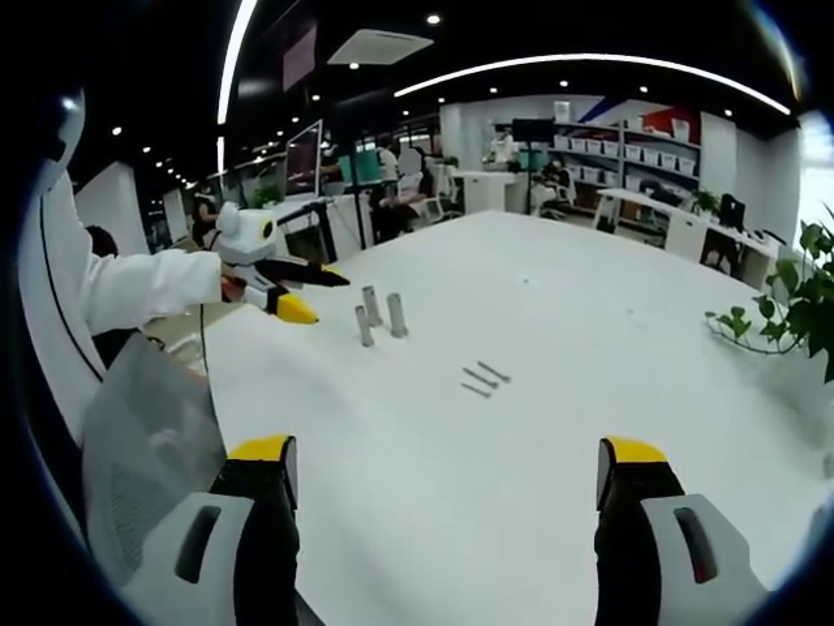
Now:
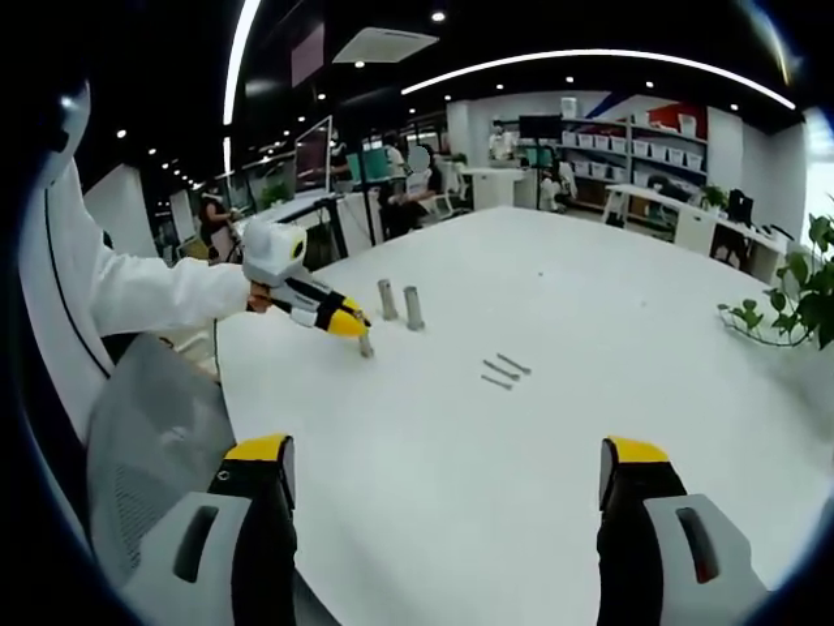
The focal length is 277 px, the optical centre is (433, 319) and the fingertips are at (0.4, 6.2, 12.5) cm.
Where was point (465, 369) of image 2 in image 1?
[447, 377]
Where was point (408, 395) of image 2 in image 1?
[391, 401]
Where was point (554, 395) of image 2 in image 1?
[535, 403]
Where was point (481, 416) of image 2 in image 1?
[461, 423]
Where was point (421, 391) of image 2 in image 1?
[404, 398]
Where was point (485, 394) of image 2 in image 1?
[467, 402]
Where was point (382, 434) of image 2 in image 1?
[366, 439]
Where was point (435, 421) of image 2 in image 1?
[417, 427]
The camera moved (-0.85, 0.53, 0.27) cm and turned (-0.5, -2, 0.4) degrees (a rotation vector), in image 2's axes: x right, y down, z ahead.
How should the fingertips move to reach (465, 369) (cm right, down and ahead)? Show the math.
In image 1: (447, 377)
Lens distortion: small
Corrected for the turn = (447, 377) rotated by (0.5, 2, -0.4) degrees = (457, 374)
Shift in x = 457 - 465 = -8 px, too small to triangulate
Depth by eye ≈ 33.2 cm
Right of the camera = (x - centre x) × depth / focal length = (465 - 433) × 33.2 / 277 = 3.8 cm
Down from the camera = (y - centre y) × depth / focal length = (369 - 319) × 33.2 / 277 = 6.0 cm
Offset = (right, down, depth) - fingertips = (3.8, 6.0, 33.2) - (0.4, 6.2, 12.5) = (3.4, -0.2, 20.7) cm
Between the fingers? no
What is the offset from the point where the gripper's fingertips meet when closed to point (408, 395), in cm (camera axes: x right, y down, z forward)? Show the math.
In image 1: (391, 401)
Lens distortion: small
Corrected for the turn = (391, 401) rotated by (0.5, 2, -0.4) degrees = (401, 398)
Shift in x = 401 - 408 = -7 px, too small to triangulate
Depth by eye ≈ 30.7 cm
Right of the camera ≈ -2.9 cm
Down from the camera ≈ 8.7 cm
Offset = (right, down, depth) - fingertips = (-2.9, 8.7, 30.7) - (0.4, 6.2, 12.5) = (-3.3, 2.5, 18.2) cm
Between the fingers? no
